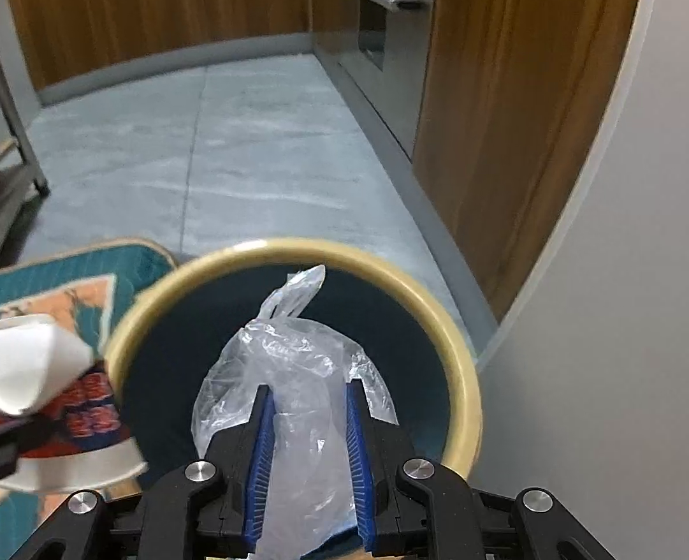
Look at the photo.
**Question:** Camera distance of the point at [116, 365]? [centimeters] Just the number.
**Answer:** 23.3

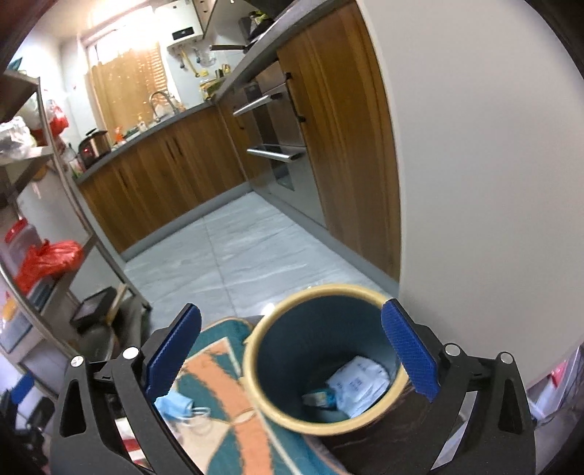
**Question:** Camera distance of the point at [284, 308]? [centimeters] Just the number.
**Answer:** 39.0

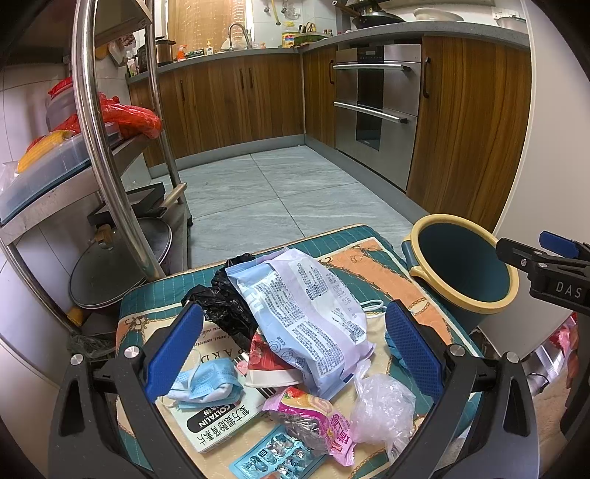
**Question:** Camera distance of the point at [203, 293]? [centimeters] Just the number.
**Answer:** 23.9

